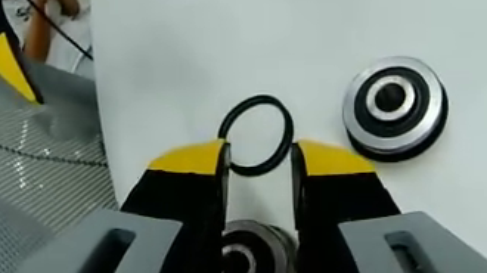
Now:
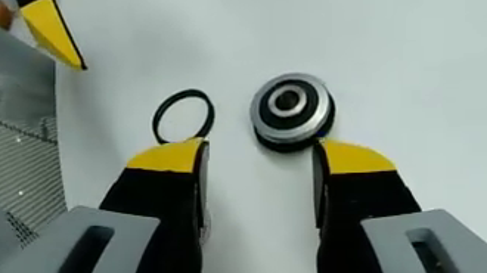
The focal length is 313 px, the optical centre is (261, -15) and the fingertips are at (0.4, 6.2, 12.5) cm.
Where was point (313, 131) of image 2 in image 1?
[427, 133]
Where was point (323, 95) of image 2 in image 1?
[434, 85]
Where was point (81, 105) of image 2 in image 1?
[131, 126]
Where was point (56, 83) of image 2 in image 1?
[99, 106]
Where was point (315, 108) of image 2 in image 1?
[426, 104]
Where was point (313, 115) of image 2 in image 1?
[426, 114]
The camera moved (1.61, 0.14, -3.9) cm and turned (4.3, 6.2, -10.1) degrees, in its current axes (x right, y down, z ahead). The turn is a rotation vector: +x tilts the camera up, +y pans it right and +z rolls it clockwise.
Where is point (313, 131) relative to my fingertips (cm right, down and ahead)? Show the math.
Match in image 1: (427, 133)
Lens distortion: too large to triangulate
Depth ≈ 13.6 cm
Right of the camera ≈ 2.5 cm
Down from the camera ≈ 6.9 cm
From the fingertips = (right, down, depth) - fingertips = (2.5, 6.9, 13.6) - (0.4, 6.2, 12.5) = (2.1, 0.7, 1.1) cm
If I closed now, would that point be between the fingertips? maybe
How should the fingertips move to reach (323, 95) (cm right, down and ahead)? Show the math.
Match in image 1: (434, 85)
Lens distortion: too large to triangulate
Depth ≈ 14.9 cm
Right of the camera ≈ 3.2 cm
Down from the camera ≈ 5.5 cm
From the fingertips = (right, down, depth) - fingertips = (3.2, 5.5, 14.9) - (0.4, 6.2, 12.5) = (2.8, -0.7, 2.4) cm
If I closed now, would that point be between the fingertips? no
